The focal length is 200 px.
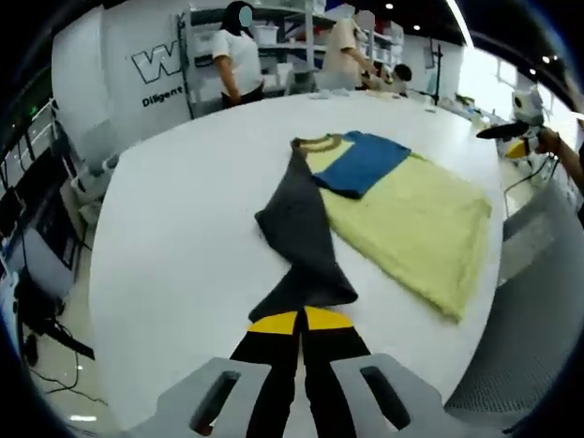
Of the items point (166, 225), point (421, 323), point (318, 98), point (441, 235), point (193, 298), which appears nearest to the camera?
point (421, 323)

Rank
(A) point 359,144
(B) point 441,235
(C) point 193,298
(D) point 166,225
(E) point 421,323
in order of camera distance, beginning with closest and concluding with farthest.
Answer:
(E) point 421,323 → (C) point 193,298 → (B) point 441,235 → (D) point 166,225 → (A) point 359,144

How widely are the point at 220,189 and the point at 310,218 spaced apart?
178mm

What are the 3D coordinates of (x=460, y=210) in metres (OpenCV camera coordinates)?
(0.299, -0.015, 0.260)

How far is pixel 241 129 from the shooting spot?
58.3 cm

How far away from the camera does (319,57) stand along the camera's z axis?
7.739 feet

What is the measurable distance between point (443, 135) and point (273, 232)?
812 millimetres

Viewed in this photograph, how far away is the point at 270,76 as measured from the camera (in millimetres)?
1935

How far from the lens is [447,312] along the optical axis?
0.148 m

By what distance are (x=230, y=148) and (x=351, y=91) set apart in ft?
4.367

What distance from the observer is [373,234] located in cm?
24.0

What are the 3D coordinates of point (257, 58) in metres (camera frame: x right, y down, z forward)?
(-0.280, -1.258, 1.176)

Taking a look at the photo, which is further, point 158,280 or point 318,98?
point 318,98

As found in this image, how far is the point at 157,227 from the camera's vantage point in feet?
0.898

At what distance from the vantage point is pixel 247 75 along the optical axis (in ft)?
3.921

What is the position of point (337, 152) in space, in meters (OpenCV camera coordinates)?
(0.100, -0.146, 0.413)

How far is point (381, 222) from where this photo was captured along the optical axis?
0.253 meters

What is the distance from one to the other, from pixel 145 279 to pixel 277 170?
29.2 cm

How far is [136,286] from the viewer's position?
19.3cm

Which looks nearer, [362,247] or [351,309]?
[351,309]

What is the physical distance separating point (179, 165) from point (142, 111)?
2208 mm

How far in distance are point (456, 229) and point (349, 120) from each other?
534 mm

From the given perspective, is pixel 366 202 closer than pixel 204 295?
No
